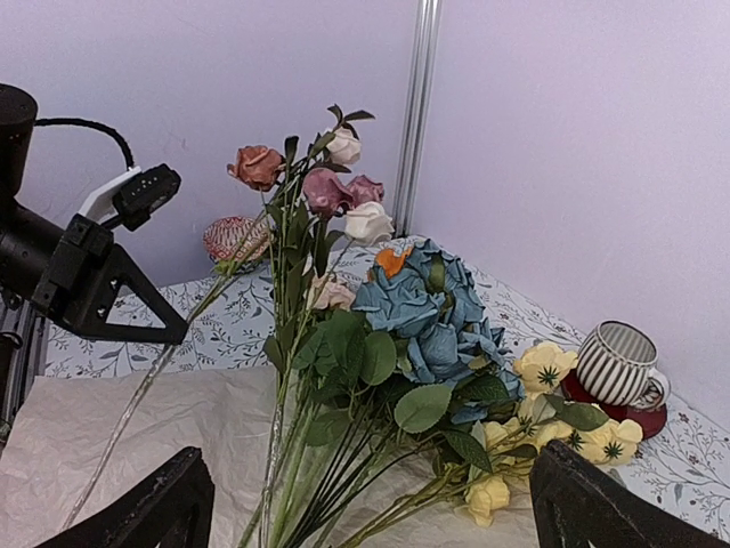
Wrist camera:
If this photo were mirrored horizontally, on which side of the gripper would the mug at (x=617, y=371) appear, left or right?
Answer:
Left.
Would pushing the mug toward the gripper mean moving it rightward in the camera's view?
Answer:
No.
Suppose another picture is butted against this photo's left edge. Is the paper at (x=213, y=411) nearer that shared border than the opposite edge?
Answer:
Yes.
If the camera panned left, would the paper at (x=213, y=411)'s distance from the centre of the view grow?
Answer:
No.
